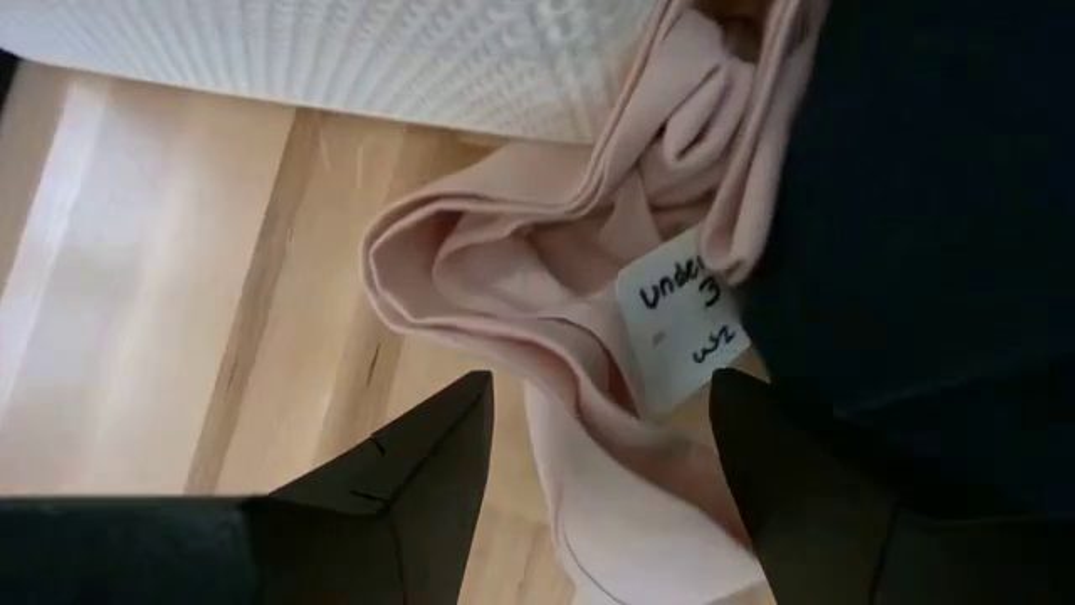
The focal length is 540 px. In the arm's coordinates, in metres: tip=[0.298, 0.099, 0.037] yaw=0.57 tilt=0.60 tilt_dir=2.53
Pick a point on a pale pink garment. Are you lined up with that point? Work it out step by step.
Pale pink garment: at (503, 276)
Spot straight below the gripper: (600, 404)
Offset right in the image ≈ -0.024 m
Offset up in the image ≈ 0.032 m
Image right, in the arm's axes = (cos(yaw), sin(yaw)) = (cos(0.57), sin(0.57)) = (0.842, 0.540)
Image up, in the arm's axes = (-sin(yaw), cos(yaw)) = (-0.540, 0.842)
Move = offset right * image right + offset up * image up = -0.024 * (0.842, 0.540) + 0.032 * (-0.540, 0.842) = (-0.037, 0.014) m
New position = tip + move = (0.298, 0.099) + (-0.037, 0.014) = (0.261, 0.113) m
Length of the move = sqrt((-0.037)^2 + 0.014^2) = 0.040 m
Lined up (within 0.02 m)? 0.040 >= 0.02, so no
